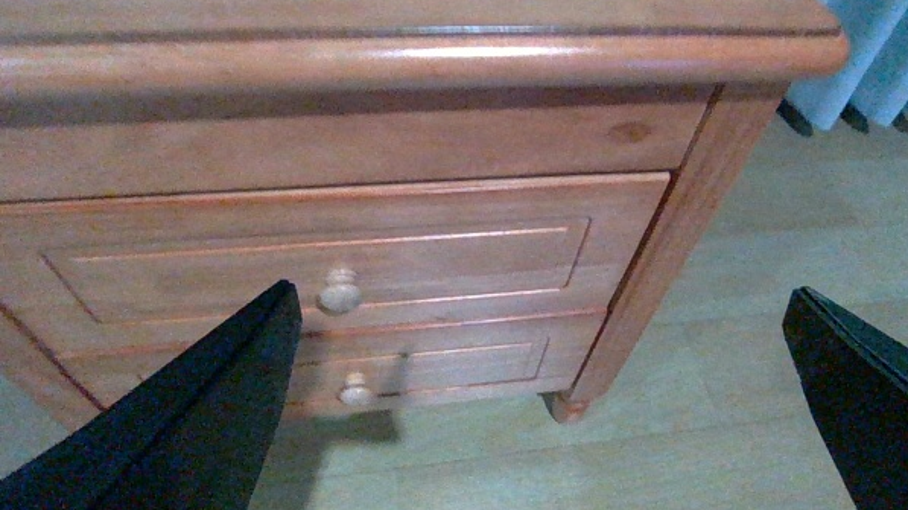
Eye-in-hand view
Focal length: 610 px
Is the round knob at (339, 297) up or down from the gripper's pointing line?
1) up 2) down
2
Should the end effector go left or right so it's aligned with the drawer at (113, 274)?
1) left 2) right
1
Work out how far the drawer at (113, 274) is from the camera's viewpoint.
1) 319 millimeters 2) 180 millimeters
1
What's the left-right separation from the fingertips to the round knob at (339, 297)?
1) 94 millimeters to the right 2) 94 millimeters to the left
2
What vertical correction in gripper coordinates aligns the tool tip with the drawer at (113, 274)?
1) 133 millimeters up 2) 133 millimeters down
2
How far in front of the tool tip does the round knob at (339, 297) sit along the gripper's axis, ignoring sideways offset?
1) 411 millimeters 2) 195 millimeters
2
